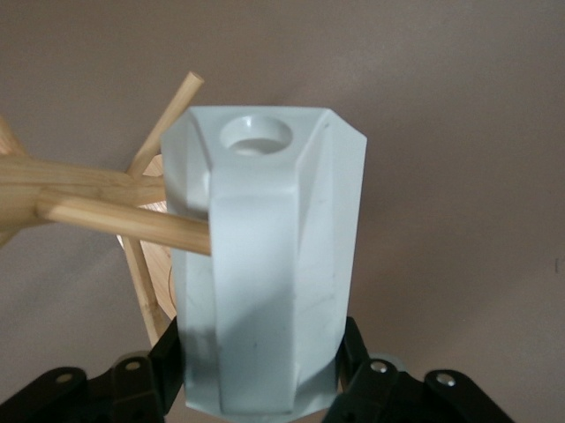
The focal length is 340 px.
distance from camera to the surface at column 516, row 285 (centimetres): 43
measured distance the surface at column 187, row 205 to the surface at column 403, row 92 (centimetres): 35
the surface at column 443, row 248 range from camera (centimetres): 41
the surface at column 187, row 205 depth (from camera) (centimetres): 11
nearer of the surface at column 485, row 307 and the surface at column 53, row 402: surface at column 53, row 402
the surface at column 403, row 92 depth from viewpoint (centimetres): 39
